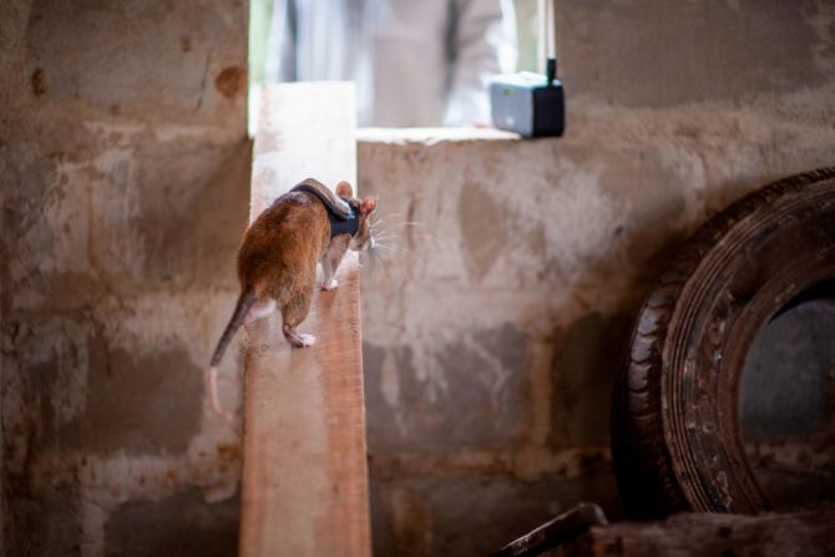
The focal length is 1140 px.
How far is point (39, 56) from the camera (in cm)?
190.9
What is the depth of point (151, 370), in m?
1.965
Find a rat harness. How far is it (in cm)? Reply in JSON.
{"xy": [333, 207], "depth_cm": 154.3}
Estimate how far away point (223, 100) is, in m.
1.946
